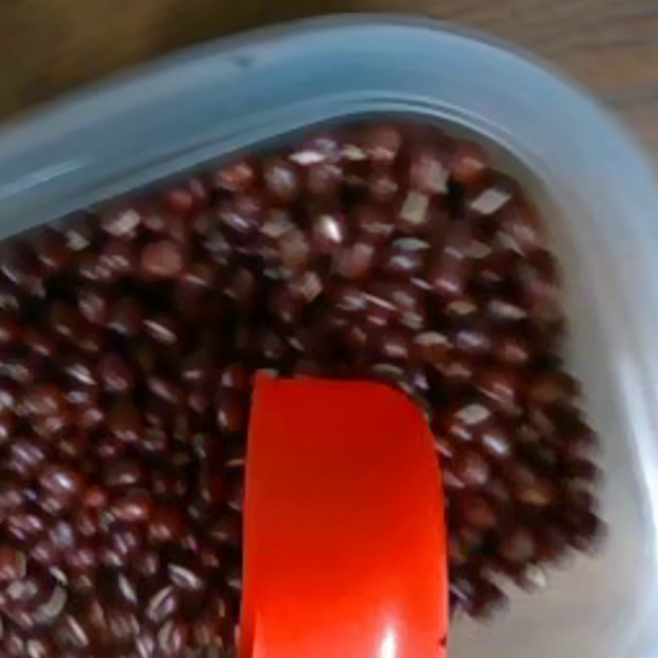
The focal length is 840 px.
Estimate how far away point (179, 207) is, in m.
0.13
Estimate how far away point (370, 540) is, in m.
0.11
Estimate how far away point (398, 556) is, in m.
0.11
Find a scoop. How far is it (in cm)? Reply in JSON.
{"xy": [347, 512], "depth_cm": 11.4}
